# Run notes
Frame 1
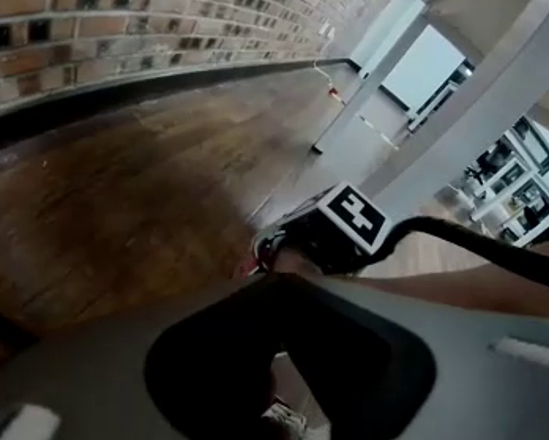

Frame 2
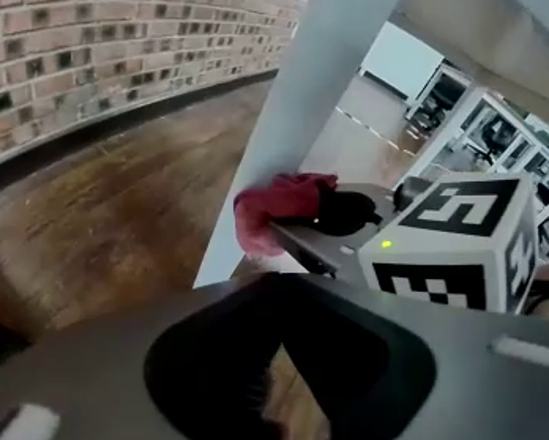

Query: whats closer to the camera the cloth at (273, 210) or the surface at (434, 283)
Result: The surface at (434, 283).
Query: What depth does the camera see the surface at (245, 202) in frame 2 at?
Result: 22.0 cm.
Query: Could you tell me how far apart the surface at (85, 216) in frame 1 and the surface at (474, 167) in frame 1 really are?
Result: 426.1 cm.
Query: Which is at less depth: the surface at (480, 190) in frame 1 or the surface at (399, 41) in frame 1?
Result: The surface at (399, 41) in frame 1.
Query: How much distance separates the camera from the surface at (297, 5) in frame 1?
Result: 85.4 cm.
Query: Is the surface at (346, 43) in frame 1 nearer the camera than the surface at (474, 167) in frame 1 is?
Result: Yep.
